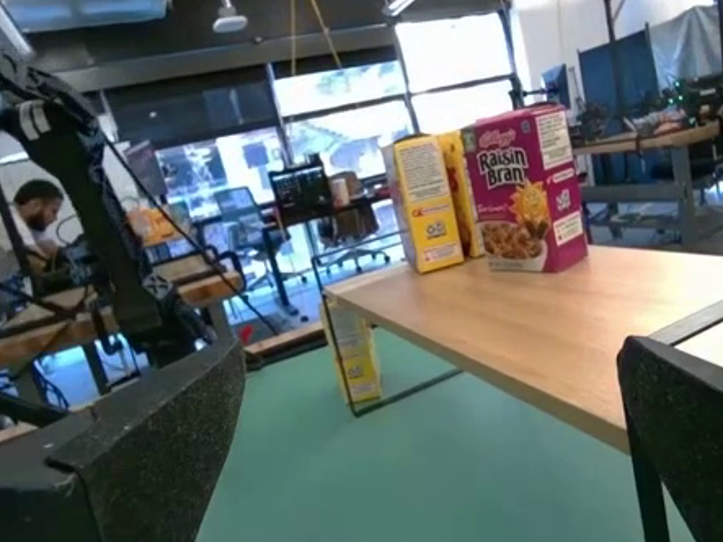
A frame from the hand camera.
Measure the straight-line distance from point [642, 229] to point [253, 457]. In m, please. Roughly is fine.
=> About 3.87m.
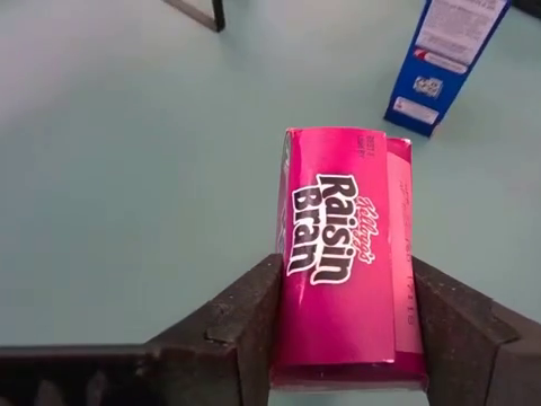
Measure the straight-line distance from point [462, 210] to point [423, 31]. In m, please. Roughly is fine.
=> About 0.13m.
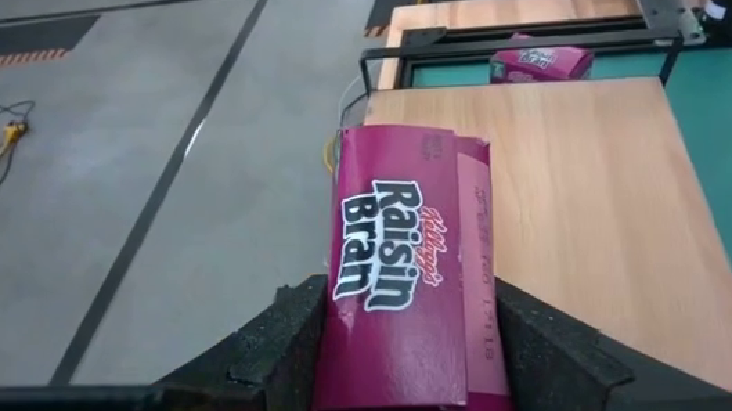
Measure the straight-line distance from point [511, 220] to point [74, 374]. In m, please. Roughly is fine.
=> About 1.64m.
